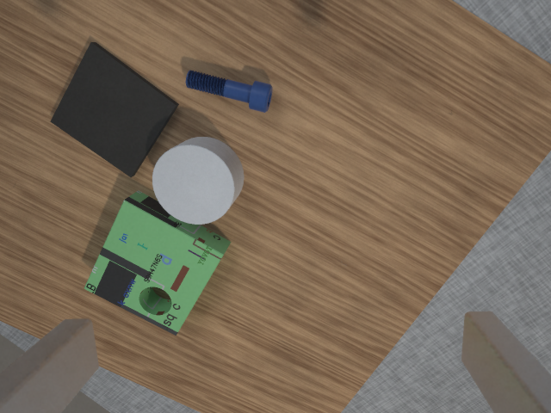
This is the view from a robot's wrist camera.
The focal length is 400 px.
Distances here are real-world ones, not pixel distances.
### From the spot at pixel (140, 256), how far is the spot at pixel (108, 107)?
91 millimeters

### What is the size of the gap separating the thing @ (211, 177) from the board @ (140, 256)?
9 millimeters

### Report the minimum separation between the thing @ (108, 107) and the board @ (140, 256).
10 millimeters

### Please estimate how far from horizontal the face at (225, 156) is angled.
90 degrees

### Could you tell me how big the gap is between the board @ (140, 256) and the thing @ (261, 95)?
75 millimeters

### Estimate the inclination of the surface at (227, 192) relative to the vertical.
90 degrees

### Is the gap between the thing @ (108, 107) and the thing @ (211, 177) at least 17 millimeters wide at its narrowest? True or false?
false

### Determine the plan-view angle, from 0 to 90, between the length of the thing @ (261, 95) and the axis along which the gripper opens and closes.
14 degrees

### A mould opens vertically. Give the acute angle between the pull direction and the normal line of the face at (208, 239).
90 degrees

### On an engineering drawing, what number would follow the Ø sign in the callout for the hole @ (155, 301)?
21 millimeters

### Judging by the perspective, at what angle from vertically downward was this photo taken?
22 degrees

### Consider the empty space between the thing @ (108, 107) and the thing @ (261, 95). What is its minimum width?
14 millimeters

